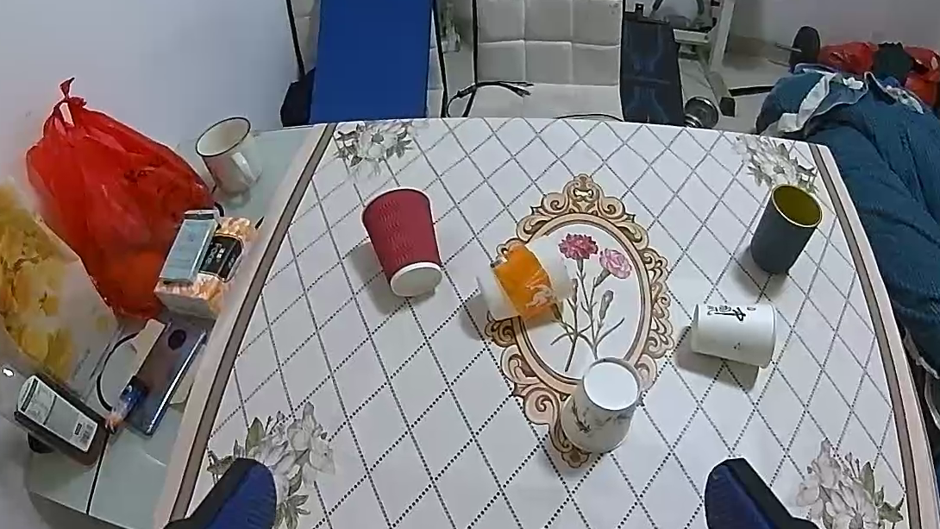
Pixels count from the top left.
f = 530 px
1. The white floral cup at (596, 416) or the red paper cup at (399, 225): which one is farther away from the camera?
The red paper cup
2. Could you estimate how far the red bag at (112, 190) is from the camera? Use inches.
About 21.7 inches
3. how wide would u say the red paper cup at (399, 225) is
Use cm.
About 7.3 centimetres
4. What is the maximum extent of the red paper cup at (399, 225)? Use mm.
About 131 millimetres
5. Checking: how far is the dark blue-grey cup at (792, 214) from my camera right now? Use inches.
About 22.5 inches
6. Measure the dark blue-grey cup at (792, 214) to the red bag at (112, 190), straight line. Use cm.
About 86.8 centimetres
